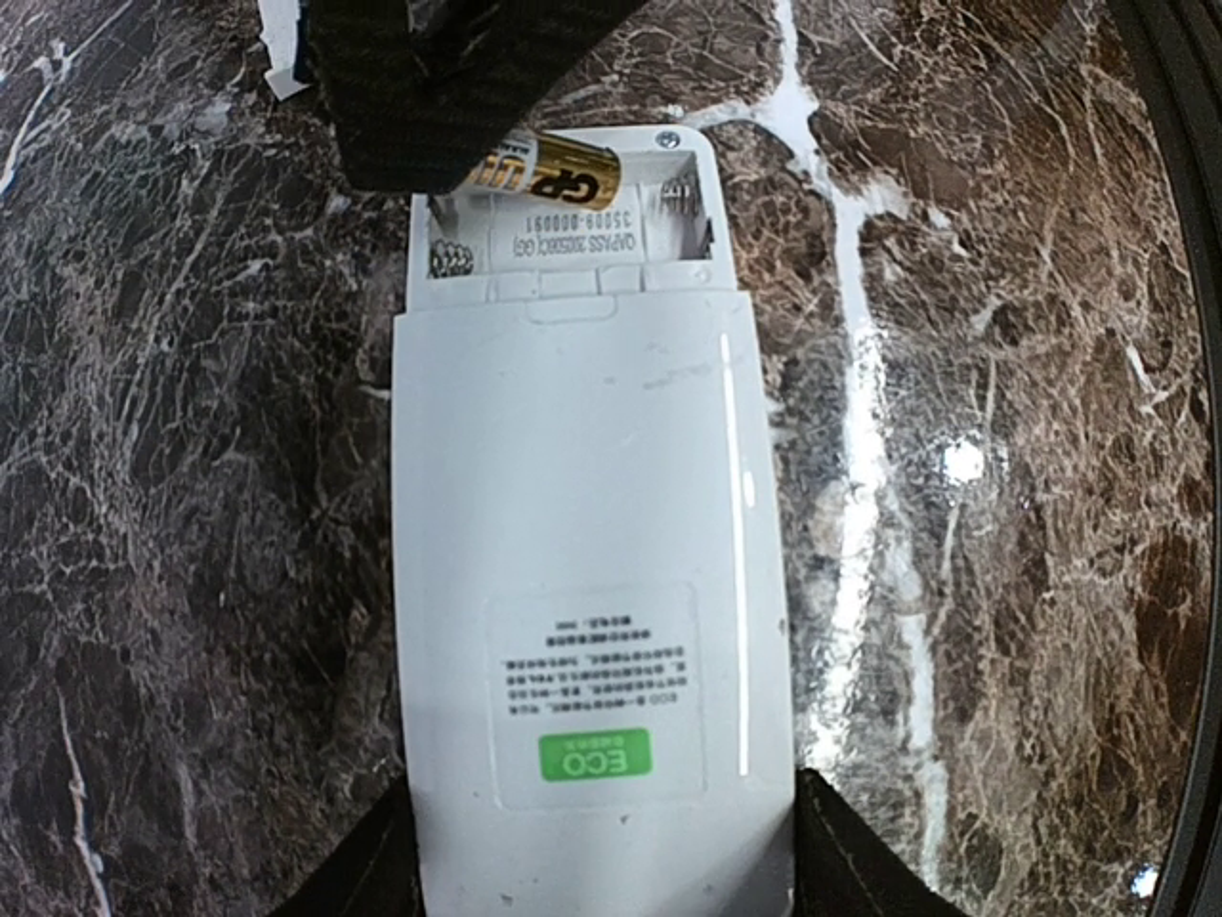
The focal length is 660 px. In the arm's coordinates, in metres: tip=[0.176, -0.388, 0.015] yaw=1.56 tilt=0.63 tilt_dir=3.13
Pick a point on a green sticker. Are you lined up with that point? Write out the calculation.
Green sticker: pixel (579, 755)
Going straight down, the gripper lands at: (610, 808)
Error right in the image ≈ -0.003 m
Error up in the image ≈ 0.012 m
Image right, in the arm's axes = (cos(yaw), sin(yaw)) = (cos(1.56), sin(1.56)) = (0.011, 1.000)
Image up, in the arm's axes = (-sin(yaw), cos(yaw)) = (-1.000, 0.011)
Move = error right · image right + error up · image up = -0.003 · (0.011, 1.000) + 0.012 · (-1.000, 0.011) = (-0.012, -0.003) m
Target = tip + move = (0.176, -0.388) + (-0.012, -0.003) = (0.164, -0.391) m
Length of the move = √((-0.012)² + (-0.003)²) = 0.012 m
Lined up (within 0.02 m)? 0.012 < 0.02, so yes
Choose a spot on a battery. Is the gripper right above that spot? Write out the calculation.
Battery: pixel (548, 167)
Going straight down, the gripper lands at: (610, 808)
Error right in the image ≈ -0.006 m
Error up in the image ≈ 0.093 m
Image right, in the arm's axes = (cos(yaw), sin(yaw)) = (cos(1.56), sin(1.56)) = (0.011, 1.000)
Image up, in the arm's axes = (-sin(yaw), cos(yaw)) = (-1.000, 0.011)
Move = error right · image right + error up · image up = -0.006 · (0.011, 1.000) + 0.093 · (-1.000, 0.011) = (-0.093, -0.005) m
Target = tip + move = (0.176, -0.388) + (-0.093, -0.005) = (0.083, -0.393) m
Length of the move = √((-0.093)² + (-0.005)²) = 0.093 m
Lined up (within 0.02 m)? 0.093 ≥ 0.02, so no
